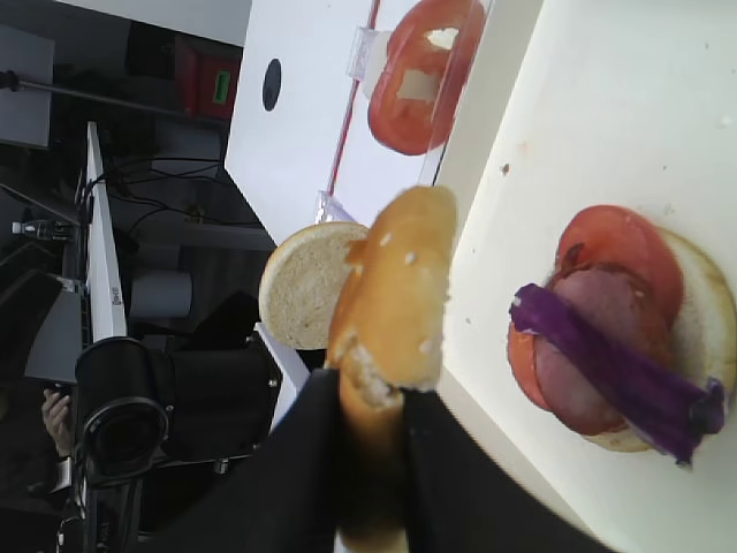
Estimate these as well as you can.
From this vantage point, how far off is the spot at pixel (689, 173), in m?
0.215 meters
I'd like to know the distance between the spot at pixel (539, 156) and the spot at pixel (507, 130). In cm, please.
3.0 centimeters
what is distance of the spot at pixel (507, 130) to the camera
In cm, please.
30.3 centimeters
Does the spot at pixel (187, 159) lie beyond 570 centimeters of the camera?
no
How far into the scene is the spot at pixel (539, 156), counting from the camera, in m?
0.281 meters
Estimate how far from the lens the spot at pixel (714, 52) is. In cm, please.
20.9 centimeters
